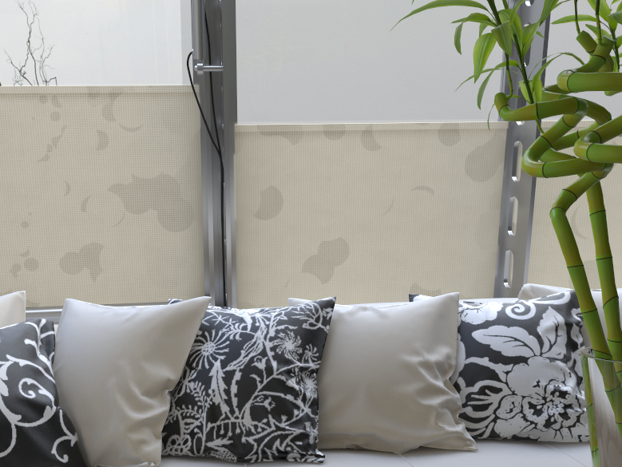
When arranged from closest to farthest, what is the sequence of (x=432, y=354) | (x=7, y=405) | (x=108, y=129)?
1. (x=7, y=405)
2. (x=432, y=354)
3. (x=108, y=129)

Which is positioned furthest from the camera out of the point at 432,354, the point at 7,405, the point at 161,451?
the point at 432,354

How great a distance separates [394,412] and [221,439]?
1.69ft

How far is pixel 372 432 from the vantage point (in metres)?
2.11

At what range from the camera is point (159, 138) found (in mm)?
3486

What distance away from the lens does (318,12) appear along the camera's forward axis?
3.52 meters

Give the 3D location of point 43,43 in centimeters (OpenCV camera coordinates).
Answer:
(-129, -92, 335)

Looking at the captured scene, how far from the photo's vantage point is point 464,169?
3778 mm

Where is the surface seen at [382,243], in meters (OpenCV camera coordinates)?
(0.38, 0.06, 3.81)

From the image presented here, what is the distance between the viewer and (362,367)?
2.18 metres

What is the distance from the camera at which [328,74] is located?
3604 millimetres

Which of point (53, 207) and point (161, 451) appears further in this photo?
point (53, 207)

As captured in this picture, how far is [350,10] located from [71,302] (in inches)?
79.9

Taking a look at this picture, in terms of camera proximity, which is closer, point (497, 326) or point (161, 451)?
point (161, 451)

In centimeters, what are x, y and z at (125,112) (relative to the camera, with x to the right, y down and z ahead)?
(-91, -59, 343)

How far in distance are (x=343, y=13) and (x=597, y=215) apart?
278 cm

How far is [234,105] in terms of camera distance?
3542 millimetres

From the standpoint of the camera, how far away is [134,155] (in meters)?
3.49

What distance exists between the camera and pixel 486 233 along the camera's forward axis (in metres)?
3.89

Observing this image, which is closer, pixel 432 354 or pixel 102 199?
pixel 432 354

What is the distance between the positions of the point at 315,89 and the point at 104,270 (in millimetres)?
1432

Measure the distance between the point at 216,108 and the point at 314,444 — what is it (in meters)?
1.99

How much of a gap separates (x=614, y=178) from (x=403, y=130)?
1226mm
